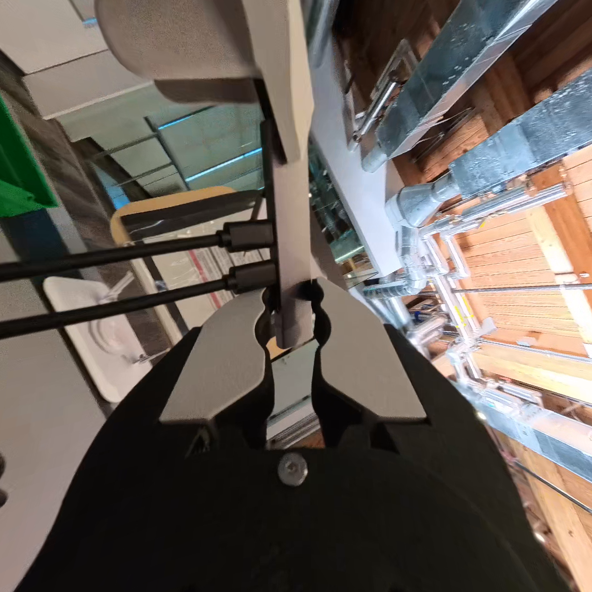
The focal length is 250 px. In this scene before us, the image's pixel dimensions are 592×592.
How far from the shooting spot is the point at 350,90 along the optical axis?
9.574 ft

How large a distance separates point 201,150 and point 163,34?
17.727ft

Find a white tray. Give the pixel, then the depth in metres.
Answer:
[96,336], 0.417 metres

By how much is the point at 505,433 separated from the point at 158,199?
3.549 metres

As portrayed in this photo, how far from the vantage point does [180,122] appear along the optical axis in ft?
12.204

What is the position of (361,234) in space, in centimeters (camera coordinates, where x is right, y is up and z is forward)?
(77.1, 72.7, 293.6)

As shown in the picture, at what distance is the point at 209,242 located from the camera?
0.103 m

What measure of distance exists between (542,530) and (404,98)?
20.743 feet

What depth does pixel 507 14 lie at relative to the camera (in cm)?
124.2

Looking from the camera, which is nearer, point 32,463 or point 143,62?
point 143,62

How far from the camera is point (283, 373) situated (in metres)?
4.559

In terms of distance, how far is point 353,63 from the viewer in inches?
115.46

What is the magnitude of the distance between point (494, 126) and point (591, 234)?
3.636ft

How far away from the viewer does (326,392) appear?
7.1 centimetres

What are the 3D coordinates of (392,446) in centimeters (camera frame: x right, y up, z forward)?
(2.3, -3.5, 5.8)

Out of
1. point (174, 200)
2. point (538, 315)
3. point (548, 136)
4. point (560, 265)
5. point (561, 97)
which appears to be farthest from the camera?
point (538, 315)

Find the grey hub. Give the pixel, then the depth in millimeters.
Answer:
(293, 224), 117 millimeters

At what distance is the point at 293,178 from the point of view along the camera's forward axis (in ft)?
0.366

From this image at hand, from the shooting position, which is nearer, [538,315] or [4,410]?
[4,410]
